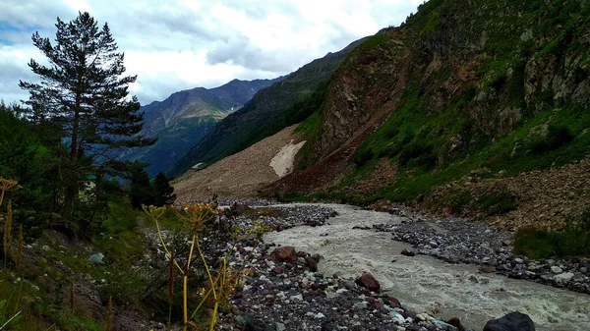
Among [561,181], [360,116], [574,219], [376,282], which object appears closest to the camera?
[376,282]

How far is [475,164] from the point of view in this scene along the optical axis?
91.4ft

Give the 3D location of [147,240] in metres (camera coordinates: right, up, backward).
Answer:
(-7.62, -3.85, -19.61)

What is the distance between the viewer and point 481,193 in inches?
900

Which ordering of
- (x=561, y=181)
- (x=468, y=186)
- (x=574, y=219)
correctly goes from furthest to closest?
(x=468, y=186) → (x=561, y=181) → (x=574, y=219)

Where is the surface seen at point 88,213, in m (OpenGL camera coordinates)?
(-8.54, -2.00, -15.79)

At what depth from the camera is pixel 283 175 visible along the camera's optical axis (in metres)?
66.2

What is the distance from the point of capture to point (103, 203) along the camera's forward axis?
1606cm

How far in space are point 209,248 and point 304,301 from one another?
120 inches

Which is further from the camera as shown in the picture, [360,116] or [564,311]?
[360,116]

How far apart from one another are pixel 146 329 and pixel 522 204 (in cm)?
1835

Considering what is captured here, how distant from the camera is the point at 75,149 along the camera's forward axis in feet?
61.9

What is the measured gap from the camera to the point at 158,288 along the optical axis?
864 centimetres

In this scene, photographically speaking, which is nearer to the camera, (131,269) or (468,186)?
(131,269)

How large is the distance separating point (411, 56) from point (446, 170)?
41.7m

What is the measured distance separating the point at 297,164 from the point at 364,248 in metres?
50.7

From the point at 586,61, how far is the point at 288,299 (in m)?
25.4

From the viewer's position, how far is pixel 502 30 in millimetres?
39594

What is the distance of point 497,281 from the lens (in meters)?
12.6

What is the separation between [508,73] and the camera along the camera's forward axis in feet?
109

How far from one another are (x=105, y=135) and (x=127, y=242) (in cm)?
715

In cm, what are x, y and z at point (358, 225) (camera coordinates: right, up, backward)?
(407, -385, -2447)

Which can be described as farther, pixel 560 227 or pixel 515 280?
pixel 560 227
